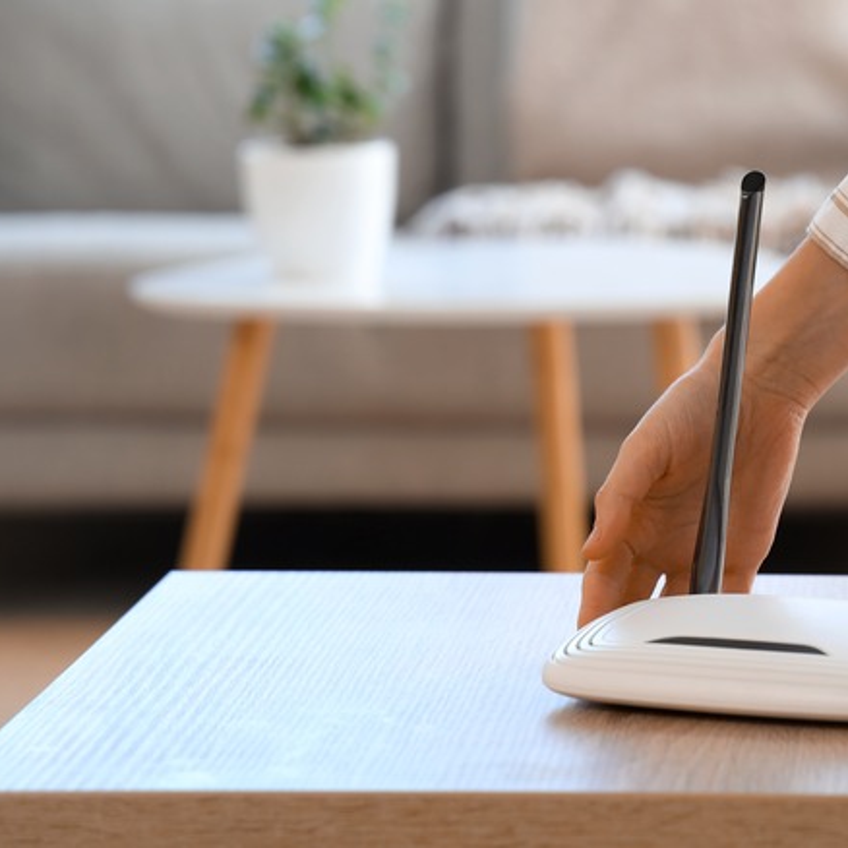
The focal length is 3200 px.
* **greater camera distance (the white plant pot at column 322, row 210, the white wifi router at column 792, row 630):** white plant pot
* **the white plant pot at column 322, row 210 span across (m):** 0.13
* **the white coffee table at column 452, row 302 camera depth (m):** 2.28
